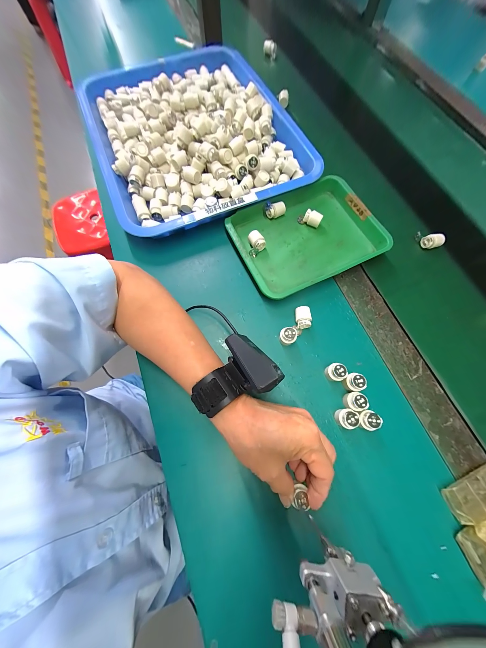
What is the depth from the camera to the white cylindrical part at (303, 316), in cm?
30.0
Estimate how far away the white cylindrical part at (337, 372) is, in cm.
27.4
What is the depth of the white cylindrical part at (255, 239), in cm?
33.8
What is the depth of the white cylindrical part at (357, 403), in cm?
26.3
